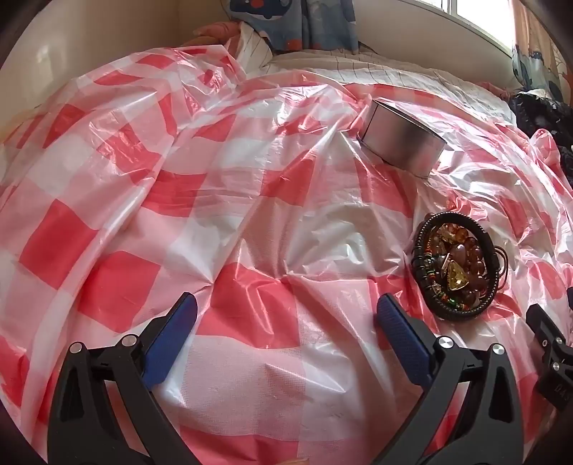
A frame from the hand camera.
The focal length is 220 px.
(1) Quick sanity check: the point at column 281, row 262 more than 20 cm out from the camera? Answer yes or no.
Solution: No
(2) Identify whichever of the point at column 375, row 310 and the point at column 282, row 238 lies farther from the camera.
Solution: point at column 282, row 238
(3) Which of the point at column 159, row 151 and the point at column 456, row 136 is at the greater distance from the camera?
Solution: point at column 456, row 136
